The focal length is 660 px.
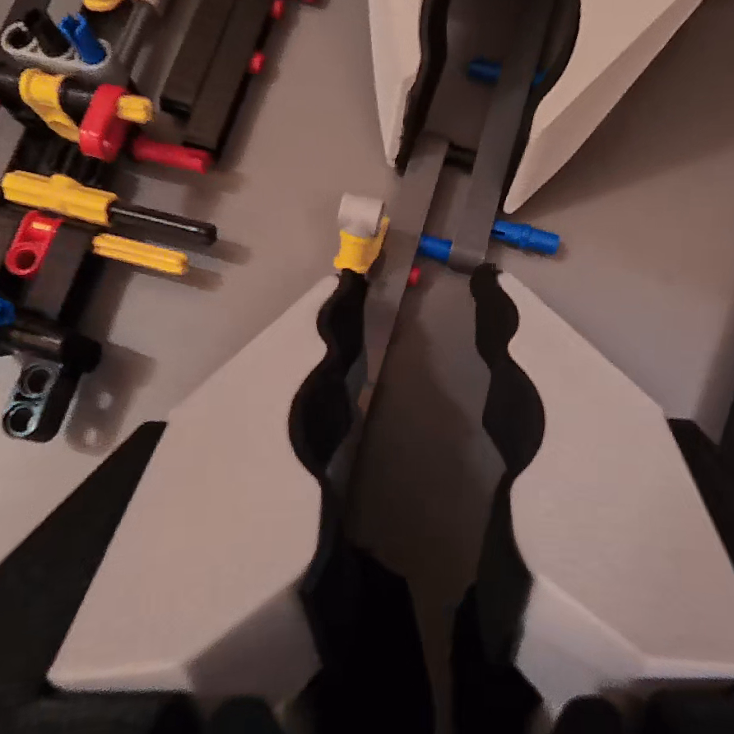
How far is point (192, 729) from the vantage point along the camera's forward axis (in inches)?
2.55

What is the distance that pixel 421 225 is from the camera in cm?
15.1

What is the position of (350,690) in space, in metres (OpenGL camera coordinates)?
(-0.002, -0.064, -0.134)

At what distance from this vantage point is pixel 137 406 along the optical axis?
0.15 m

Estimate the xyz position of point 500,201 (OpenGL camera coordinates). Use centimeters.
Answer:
(3.3, 4.0, -15.5)

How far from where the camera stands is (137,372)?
0.15m

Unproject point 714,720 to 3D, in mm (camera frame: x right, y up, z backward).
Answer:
(32, -32, -57)

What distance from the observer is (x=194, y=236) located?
0.15 meters

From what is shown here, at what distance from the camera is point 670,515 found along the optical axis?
0.253 feet

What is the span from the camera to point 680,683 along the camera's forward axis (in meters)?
0.06

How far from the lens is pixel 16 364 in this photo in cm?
15.2

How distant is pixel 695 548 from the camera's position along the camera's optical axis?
0.07 m
